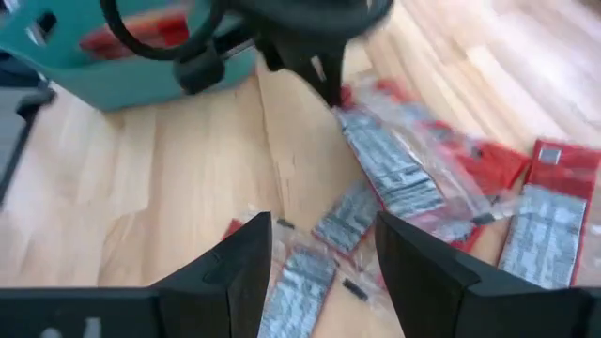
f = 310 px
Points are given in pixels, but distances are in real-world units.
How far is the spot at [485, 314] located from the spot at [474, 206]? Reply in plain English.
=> approx 21.2 centimetres
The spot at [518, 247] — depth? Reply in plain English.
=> Approximately 21.8 centimetres.
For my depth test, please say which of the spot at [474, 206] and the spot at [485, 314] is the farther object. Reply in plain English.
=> That would be the spot at [474, 206].
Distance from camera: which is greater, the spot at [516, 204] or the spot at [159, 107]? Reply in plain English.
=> That's the spot at [159, 107].
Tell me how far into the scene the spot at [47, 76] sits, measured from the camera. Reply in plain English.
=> 34.5 centimetres from the camera.
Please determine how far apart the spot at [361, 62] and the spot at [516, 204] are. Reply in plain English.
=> Approximately 21.9 centimetres.
